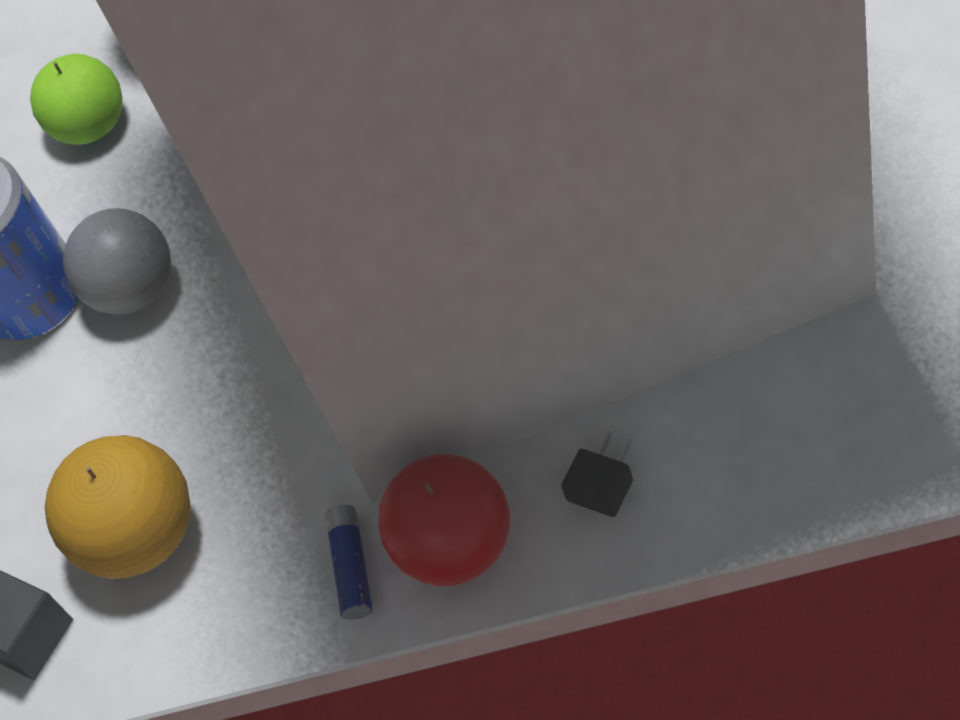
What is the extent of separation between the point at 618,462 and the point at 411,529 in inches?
5.00

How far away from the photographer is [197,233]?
1.254 metres

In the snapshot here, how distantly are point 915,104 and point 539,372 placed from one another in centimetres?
31.2

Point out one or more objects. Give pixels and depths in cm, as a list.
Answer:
- ball (117, 261): 118.0 cm
- plug (598, 480): 108.2 cm

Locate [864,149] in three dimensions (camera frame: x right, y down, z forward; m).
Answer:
(0.202, -0.110, 1.010)

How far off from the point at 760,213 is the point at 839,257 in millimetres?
84

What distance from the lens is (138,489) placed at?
1081 millimetres

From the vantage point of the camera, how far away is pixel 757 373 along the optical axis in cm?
112.1

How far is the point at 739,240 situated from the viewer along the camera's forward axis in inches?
40.91

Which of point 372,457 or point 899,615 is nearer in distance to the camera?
point 372,457

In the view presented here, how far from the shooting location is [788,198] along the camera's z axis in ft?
3.356

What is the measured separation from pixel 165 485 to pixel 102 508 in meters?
0.038

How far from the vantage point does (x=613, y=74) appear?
893 millimetres

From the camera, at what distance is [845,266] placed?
1.097m

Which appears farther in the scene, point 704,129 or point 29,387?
point 29,387

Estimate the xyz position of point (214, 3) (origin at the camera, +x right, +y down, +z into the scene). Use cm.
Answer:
(-10.7, -14.3, 77.4)

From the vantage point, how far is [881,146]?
1184mm

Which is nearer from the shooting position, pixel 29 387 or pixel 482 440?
pixel 482 440
